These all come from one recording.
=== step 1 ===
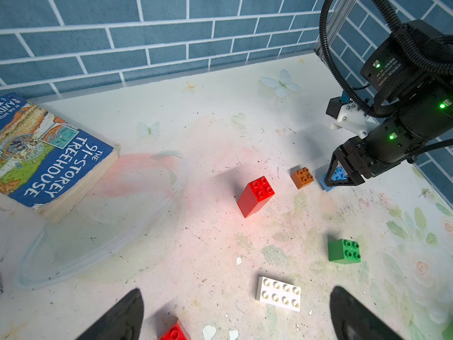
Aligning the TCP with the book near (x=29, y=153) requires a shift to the left.
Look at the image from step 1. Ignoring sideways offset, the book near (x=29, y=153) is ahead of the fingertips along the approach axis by 204 mm.
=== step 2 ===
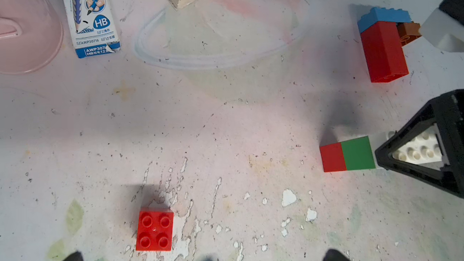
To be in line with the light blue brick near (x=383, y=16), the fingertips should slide 261 mm right.
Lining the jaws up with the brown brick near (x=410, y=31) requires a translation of 305 mm right and 33 mm up.
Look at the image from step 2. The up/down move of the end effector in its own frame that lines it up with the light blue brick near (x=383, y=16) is 51 mm up.
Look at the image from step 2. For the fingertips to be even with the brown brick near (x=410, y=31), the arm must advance 310 mm.
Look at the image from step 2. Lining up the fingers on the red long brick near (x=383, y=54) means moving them 253 mm right and 8 mm up.
